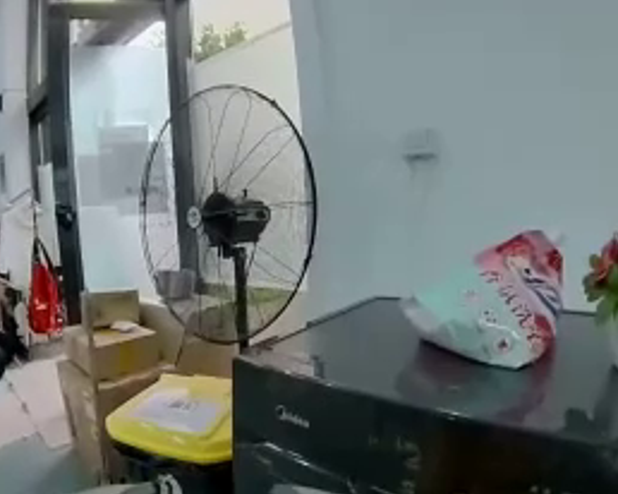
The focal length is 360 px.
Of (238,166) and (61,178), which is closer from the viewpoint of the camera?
(238,166)

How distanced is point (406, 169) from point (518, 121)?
316 mm

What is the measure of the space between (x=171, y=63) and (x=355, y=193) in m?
1.43

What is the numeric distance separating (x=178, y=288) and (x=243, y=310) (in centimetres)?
56.7

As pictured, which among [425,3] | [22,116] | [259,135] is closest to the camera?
[425,3]

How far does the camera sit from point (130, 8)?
1745 mm

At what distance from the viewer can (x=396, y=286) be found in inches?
42.38

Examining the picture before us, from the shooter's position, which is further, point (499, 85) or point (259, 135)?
point (259, 135)

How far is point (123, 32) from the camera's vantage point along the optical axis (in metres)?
1.82

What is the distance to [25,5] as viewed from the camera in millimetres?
2887

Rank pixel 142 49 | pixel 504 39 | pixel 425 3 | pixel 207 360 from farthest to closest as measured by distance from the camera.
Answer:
pixel 142 49, pixel 207 360, pixel 425 3, pixel 504 39

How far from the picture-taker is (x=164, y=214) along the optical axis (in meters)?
1.92

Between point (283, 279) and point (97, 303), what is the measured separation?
2.678 feet

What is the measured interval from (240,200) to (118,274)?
109.6 cm

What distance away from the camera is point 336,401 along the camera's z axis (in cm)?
33.5

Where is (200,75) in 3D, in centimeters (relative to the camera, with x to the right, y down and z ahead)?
(-54.5, -94.6, 184.8)

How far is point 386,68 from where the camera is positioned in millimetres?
1047

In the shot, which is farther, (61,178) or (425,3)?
(61,178)

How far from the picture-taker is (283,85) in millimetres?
1581

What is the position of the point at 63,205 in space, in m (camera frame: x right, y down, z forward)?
(-1.251, -0.263, 1.605)

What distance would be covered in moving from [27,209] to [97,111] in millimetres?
1372

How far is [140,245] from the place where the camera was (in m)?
1.87

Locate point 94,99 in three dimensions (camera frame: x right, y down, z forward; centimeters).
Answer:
(-110.3, -84.7, 169.4)
